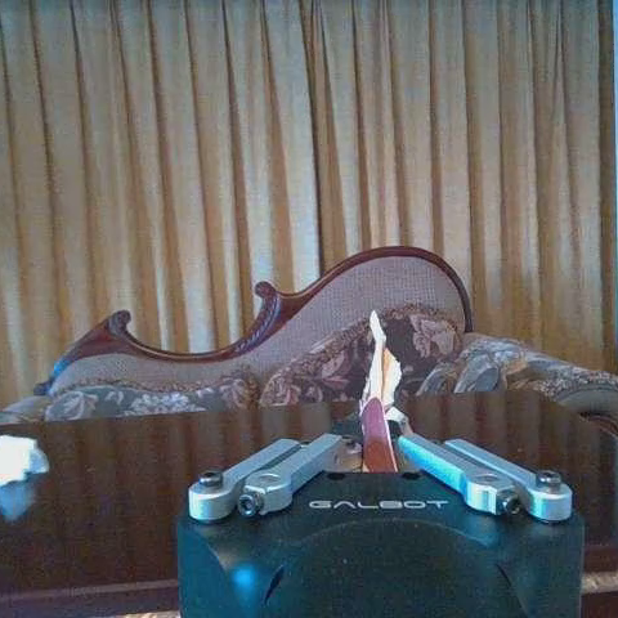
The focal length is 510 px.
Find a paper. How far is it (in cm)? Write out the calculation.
Pixel: (14, 457)
Edges: (3, 436), (19, 480)
Apparent span = √((19 - 3)² + (480 - 436)²) = 47 px
Actual span ≈ 5.6 cm
Depth = focal length · actual span / apparent span = 510 · 5.6 / 47 = 60.8 cm
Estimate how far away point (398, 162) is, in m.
2.54
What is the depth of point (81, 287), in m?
2.45
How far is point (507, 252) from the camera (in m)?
2.62
